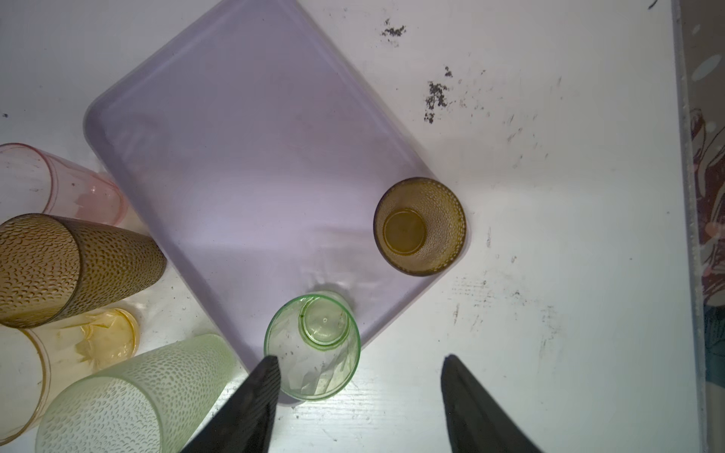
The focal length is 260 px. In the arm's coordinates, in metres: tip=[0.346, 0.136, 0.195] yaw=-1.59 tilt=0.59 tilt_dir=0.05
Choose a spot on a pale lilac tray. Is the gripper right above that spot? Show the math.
Pale lilac tray: at (253, 153)
Where the gripper would land: (366, 294)
Offset right in the image ≈ -0.127 m
Offset up in the image ≈ 0.146 m
Image right, in the arm's axes = (cos(yaw), sin(yaw)) = (cos(-1.59), sin(-1.59)) = (-0.019, -1.000)
Image up, in the arm's axes = (-sin(yaw), cos(yaw)) = (1.000, -0.019)
Move = offset right * image right + offset up * image up = -0.127 * (-0.019, -1.000) + 0.146 * (1.000, -0.019) = (0.148, 0.124) m
Goal = tip + move = (0.346, 0.136) + (0.148, 0.124) = (0.494, 0.260) m
Length of the move = sqrt(0.148^2 + 0.124^2) = 0.193 m
Lined up (within 0.02 m)? 0.193 >= 0.02, so no
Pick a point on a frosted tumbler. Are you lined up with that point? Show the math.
Frosted tumbler: at (139, 406)
Where the gripper would land: (366, 294)
Offset right in the image ≈ -0.139 m
Offset up in the image ≈ -0.048 m
Image right, in the arm's axes = (cos(yaw), sin(yaw)) = (cos(-1.59), sin(-1.59)) = (-0.019, -1.000)
Image up, in the arm's axes = (-sin(yaw), cos(yaw)) = (1.000, -0.019)
Move = offset right * image right + offset up * image up = -0.139 * (-0.019, -1.000) + (-0.048) * (1.000, -0.019) = (-0.045, 0.140) m
Goal = tip + move = (0.346, 0.136) + (-0.045, 0.140) = (0.301, 0.276) m
Length of the move = sqrt((-0.045)^2 + 0.140^2) = 0.147 m
Lined up (within 0.02 m)? 0.147 >= 0.02, so no
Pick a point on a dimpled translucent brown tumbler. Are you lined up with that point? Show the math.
Dimpled translucent brown tumbler: at (71, 265)
Where the gripper would land: (366, 294)
Offset right in the image ≈ -0.212 m
Offset up in the image ≈ 0.033 m
Image right, in the arm's axes = (cos(yaw), sin(yaw)) = (cos(-1.59), sin(-1.59)) = (-0.019, -1.000)
Image up, in the arm's axes = (-sin(yaw), cos(yaw)) = (1.000, -0.019)
Move = offset right * image right + offset up * image up = -0.212 * (-0.019, -1.000) + 0.033 * (1.000, -0.019) = (0.037, 0.211) m
Goal = tip + move = (0.346, 0.136) + (0.037, 0.211) = (0.383, 0.347) m
Length of the move = sqrt(0.037^2 + 0.211^2) = 0.214 m
Lined up (within 0.02 m)? 0.214 >= 0.02, so no
